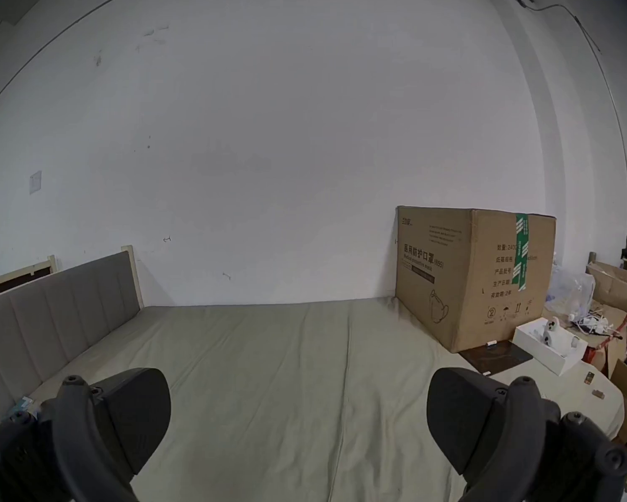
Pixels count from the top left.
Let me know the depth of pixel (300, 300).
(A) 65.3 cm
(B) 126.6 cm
(B) 126.6 cm
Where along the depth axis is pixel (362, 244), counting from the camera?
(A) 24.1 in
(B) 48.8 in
(B) 48.8 in
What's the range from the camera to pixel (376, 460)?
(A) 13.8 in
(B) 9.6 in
(A) 13.8 in
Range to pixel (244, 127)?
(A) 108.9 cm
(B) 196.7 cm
(A) 108.9 cm
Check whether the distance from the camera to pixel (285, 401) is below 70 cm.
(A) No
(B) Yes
(B) Yes
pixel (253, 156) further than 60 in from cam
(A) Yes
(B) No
(B) No
